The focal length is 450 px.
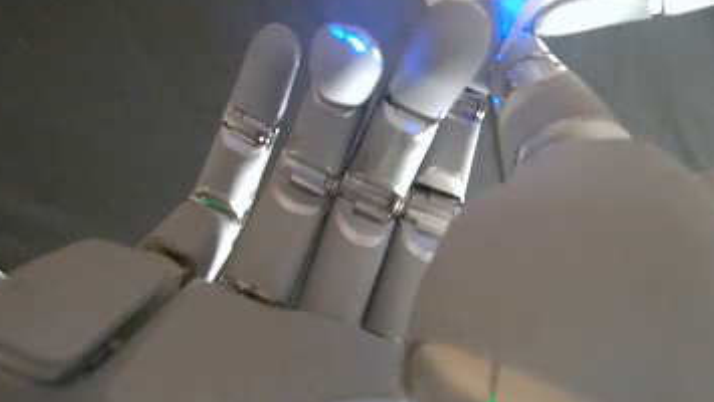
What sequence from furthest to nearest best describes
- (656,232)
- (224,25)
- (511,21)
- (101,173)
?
(101,173), (224,25), (511,21), (656,232)

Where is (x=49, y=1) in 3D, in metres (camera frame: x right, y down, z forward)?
(-0.317, -0.190, 0.467)

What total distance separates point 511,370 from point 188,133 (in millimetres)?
573

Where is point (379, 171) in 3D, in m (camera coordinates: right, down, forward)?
(0.005, -0.006, 0.108)

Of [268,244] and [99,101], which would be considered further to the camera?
[99,101]

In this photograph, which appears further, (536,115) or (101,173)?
(101,173)

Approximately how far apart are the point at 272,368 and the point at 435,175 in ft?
0.227

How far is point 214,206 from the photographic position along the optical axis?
11.6cm

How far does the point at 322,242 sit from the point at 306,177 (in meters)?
0.015

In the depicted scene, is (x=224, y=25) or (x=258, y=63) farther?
(x=224, y=25)

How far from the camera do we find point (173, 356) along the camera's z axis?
0.062 metres

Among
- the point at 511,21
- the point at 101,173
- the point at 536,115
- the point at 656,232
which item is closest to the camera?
the point at 656,232

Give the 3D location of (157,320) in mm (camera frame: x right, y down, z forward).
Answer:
(-30, 17, 67)

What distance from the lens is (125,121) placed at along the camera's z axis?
54.9 centimetres

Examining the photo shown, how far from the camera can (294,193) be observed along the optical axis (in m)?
0.105

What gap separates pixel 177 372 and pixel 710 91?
2.602 ft

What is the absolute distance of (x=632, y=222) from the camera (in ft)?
0.197

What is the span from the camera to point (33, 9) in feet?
1.541

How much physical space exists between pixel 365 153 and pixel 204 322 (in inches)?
2.13

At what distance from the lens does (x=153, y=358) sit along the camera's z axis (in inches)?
2.41

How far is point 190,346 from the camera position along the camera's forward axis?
0.064 meters

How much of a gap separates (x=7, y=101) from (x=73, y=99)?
0.233 ft

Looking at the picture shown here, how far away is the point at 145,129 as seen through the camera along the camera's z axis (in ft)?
1.831
